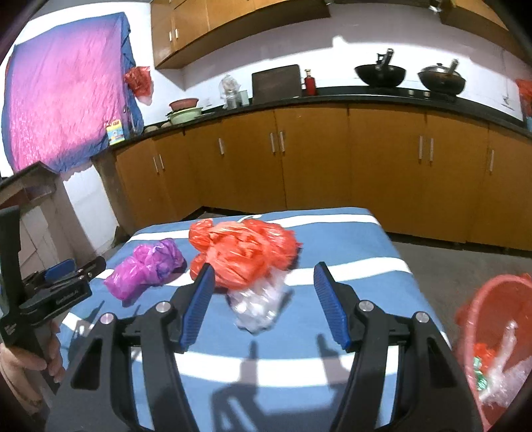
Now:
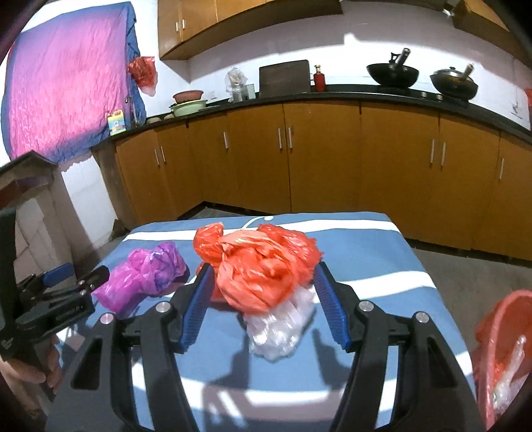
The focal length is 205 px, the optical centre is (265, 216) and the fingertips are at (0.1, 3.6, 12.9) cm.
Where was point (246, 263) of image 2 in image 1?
[228, 247]
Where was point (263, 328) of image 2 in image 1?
[242, 300]
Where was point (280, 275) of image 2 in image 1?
[253, 255]
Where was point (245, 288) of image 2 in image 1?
[226, 265]
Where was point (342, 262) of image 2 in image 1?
[321, 251]
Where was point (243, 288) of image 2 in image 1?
[224, 265]
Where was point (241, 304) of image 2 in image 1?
[224, 279]
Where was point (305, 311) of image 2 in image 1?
[280, 290]
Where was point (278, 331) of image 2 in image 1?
[256, 303]
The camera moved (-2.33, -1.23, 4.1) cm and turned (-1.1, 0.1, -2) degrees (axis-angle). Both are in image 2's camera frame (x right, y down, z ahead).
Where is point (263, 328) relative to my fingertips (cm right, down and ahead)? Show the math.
Match in image 1: (242, 300)
Lens distortion: too large to triangulate
Estimated depth ≈ 15.0 cm
Right of the camera ≈ -0.2 cm
Down from the camera ≈ 9.2 cm
From the fingertips = (right, down, depth) − fingertips = (-0.2, 9.2, 15.0) − (0.1, 3.6, 12.9) = (-0.3, 5.6, 2.1) cm
Between the fingers? no
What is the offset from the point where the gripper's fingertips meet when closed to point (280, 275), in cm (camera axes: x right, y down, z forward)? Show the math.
Match in image 1: (253, 255)
Lens distortion: small
Corrected for the turn = (253, 255) rotated by (1.1, -0.1, 2) degrees = (251, 250)
Disparity in x = 251 − 280 = -29 px
Pixels from centre = 251 − 265 = -14 px
Depth = (focal length × move right − pixels from centre × move ahead) ÷ disparity = (205 × (-2.33) − (-14) × 4.1) ÷ (-29) = (-477.65 − (-57.4)) ÷ (-29) = -420.25 ÷ (-29) = 14.5 cm
Right of the camera = (x − centre x) × depth ÷ focal length = (280 − 265) × 14.5 ÷ 205 = 1.1 cm
Down from the camera = (y − centre y) × depth ÷ focal length = (275 − 216) × 14.5 ÷ 205 = 4.2 cm
From the fingertips = (right, down, depth) − fingertips = (1.1, 4.2, 14.5) − (0.1, 3.6, 12.9) = (1.0, 0.6, 1.6) cm
Between the fingers? maybe
